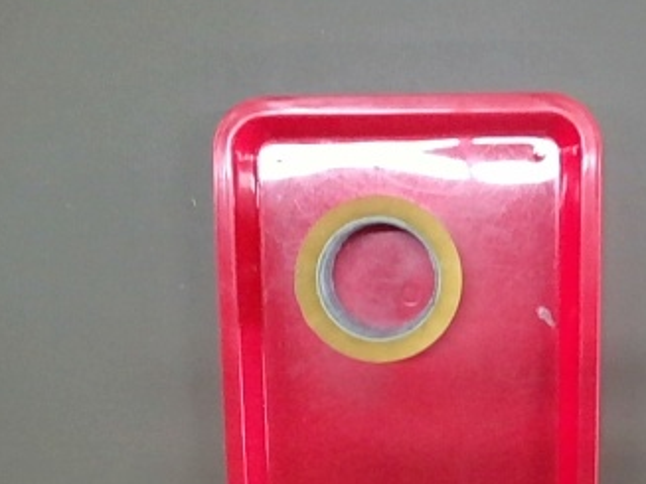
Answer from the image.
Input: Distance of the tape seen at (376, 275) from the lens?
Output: 55.9 centimetres
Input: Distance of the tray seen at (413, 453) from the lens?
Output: 55.5 centimetres
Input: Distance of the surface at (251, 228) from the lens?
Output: 56.5 centimetres
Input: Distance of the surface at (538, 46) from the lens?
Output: 54.1 centimetres
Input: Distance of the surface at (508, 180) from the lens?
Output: 54.3 centimetres
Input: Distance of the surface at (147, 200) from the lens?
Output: 58.7 centimetres
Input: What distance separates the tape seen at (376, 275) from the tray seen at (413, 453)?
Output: 13.5 centimetres
